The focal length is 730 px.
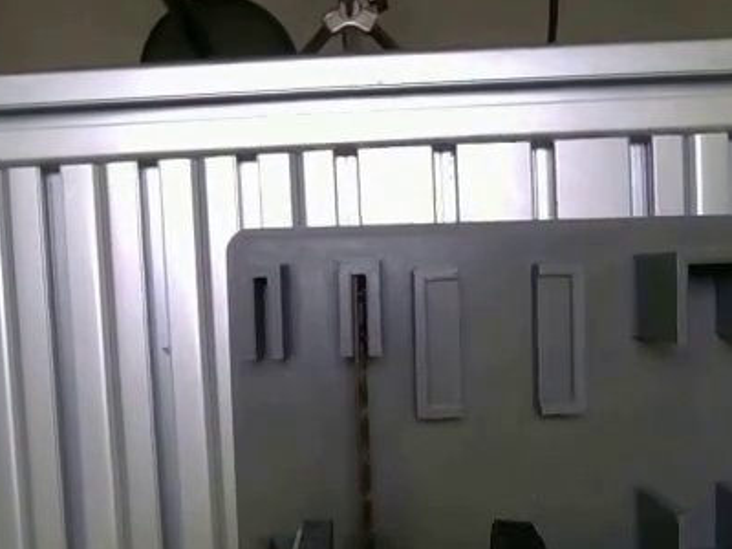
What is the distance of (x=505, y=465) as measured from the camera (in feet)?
0.929

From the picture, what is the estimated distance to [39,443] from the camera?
288mm

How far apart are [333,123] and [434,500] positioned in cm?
15.5

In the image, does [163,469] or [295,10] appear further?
[295,10]

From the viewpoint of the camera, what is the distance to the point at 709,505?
284mm

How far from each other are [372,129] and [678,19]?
3.220ft

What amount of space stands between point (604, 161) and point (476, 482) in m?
0.138

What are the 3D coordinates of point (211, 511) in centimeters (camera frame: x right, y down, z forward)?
(-6.3, 9.7, 28.9)

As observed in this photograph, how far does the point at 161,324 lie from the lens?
0.292m

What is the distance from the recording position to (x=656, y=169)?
295 millimetres

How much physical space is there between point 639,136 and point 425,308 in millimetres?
113

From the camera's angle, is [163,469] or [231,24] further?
[231,24]

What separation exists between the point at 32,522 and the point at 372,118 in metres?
0.216

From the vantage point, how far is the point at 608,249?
0.285 m

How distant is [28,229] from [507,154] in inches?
7.68

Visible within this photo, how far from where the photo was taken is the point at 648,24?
1.098 m

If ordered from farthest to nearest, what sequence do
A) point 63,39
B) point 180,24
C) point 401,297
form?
1. point 63,39
2. point 180,24
3. point 401,297

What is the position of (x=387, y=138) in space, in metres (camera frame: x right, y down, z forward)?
(0.008, -0.054, 0.293)

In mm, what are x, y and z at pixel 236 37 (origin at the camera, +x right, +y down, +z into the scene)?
(-193, -352, 1101)

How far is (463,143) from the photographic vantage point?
0.294 m

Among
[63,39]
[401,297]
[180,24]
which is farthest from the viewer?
[63,39]

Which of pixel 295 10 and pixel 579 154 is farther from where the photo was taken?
pixel 295 10

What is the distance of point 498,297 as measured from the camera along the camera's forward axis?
283 mm
